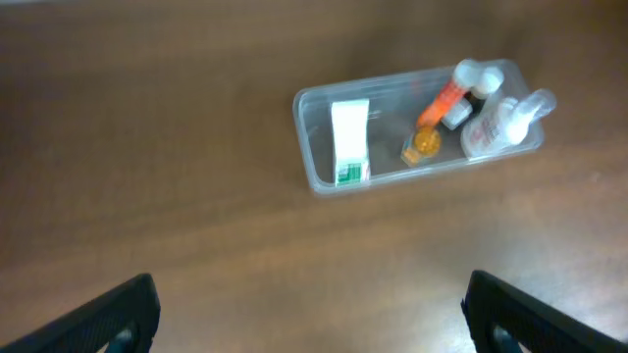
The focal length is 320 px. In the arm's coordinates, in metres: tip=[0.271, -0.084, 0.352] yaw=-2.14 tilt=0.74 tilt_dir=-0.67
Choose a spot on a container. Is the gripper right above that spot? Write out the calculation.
Container: pixel (399, 93)
Spot straight below the gripper: (288, 273)
Gap right in the picture ≈ 0.150 m
Gap up in the picture ≈ 0.252 m
Picture right, in the arm's axes = (cos(yaw), sin(yaw)) = (cos(-2.14), sin(-2.14)) = (-0.539, -0.842)
Picture up, in the arm's axes = (-sin(yaw), cos(yaw)) = (0.842, -0.539)
Move = gap right × picture right + gap up × picture up = 0.150 × (-0.539, -0.842) + 0.252 × (0.842, -0.539) = (0.131, -0.262) m
Target = tip + move = (0.271, -0.084) + (0.131, -0.262) = (0.402, -0.346) m
Distance to move = √(0.131² + (-0.262)²) = 0.293 m
Lined up (within 0.02 m)? 0.293 ≥ 0.02, so no
